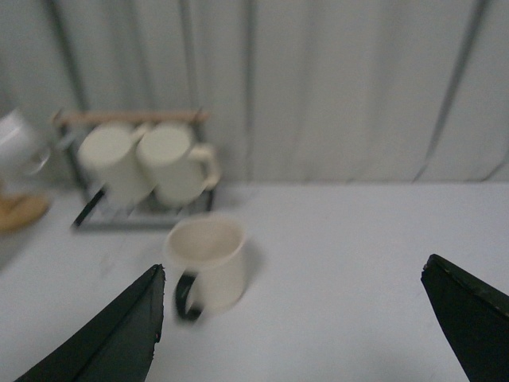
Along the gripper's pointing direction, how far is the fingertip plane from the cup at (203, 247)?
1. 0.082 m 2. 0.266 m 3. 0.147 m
2
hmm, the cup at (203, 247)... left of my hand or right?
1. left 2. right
1
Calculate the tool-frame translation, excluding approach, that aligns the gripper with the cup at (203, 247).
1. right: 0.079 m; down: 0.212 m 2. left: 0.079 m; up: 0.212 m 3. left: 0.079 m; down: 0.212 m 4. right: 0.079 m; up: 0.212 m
3
